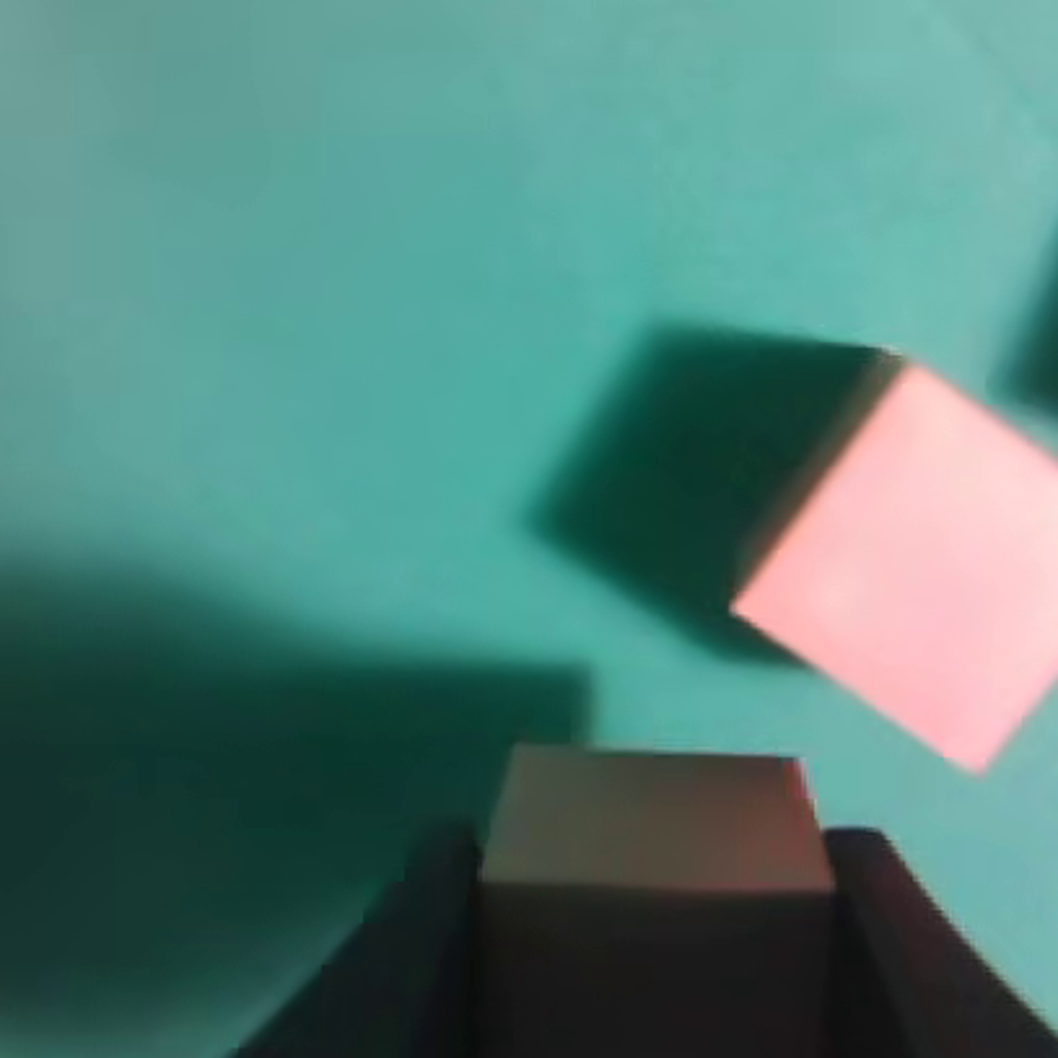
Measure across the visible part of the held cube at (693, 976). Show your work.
True size ≈ 2.9 cm
Opposite edges: (478, 969), (826, 981)
Size in the image = √((826 − 478)² + (981 − 969)²) = 348 px
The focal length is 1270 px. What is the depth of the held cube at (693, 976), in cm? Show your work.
Depth = focal length × true size / size in the image = 1270 × 2.9 / 348 = 10.6 cm
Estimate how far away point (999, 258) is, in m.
0.147
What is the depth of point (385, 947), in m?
0.093
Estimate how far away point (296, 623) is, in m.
0.162
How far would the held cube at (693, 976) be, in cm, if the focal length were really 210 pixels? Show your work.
Depth = focal length × true size / size in the image = 210 × 2.9 / 348 = 1.8 cm
